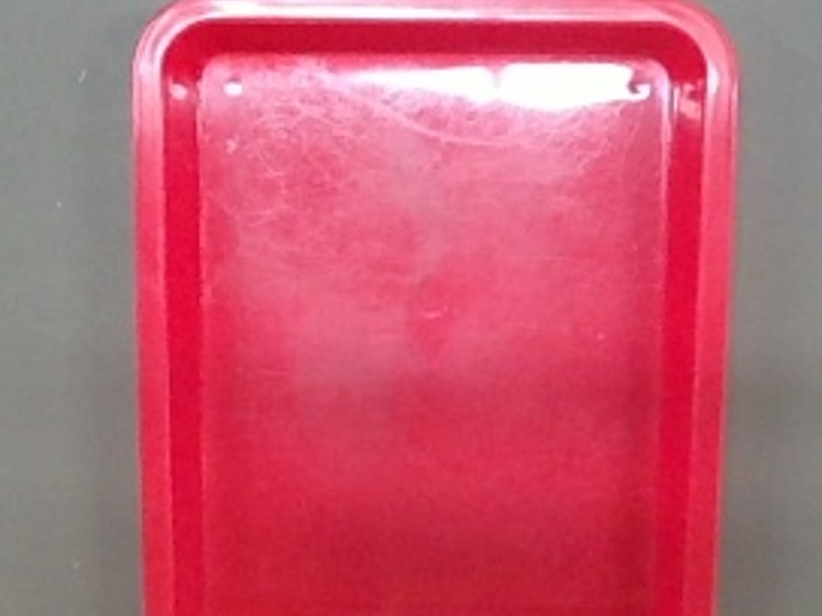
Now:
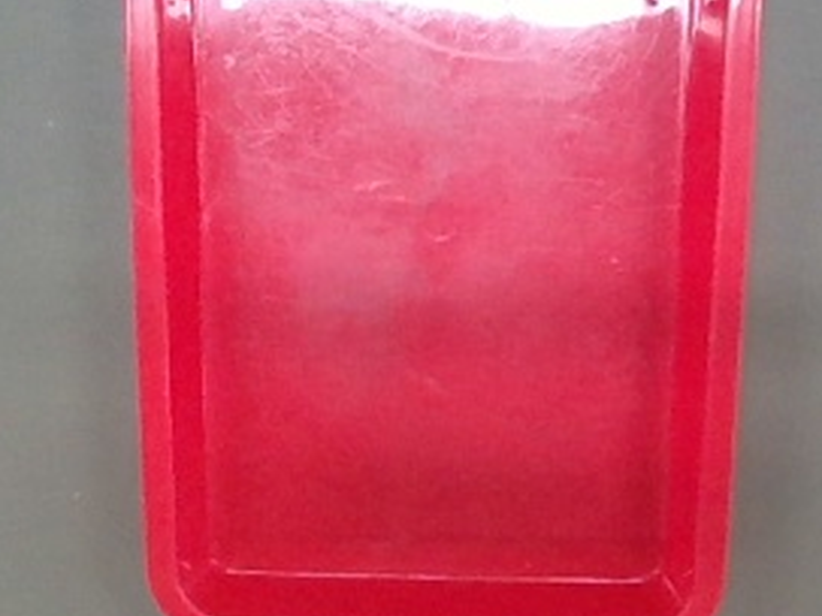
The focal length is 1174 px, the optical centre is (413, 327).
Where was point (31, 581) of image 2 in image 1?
out of view
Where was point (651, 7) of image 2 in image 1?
[633, 95]
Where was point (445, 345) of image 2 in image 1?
[438, 418]
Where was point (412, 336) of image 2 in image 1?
[406, 409]
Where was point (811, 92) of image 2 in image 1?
[787, 175]
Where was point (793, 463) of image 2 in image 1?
[776, 533]
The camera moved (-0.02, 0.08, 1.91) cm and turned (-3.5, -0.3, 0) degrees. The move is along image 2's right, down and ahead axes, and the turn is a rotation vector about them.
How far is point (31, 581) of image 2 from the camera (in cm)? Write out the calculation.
Same point in image 1: out of view, so can't triangulate
Depth ≈ 57.6 cm
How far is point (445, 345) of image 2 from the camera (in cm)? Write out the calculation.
Same point in image 1: (438, 418)
Lens distortion: small
Without the rotation = (438, 418) rotated by (3.5, 0.3, 0) degrees = (444, 346)
Parallax in x = 444 − 445 = -1 px, too small to triangulate
Depth ≈ 54.3 cm
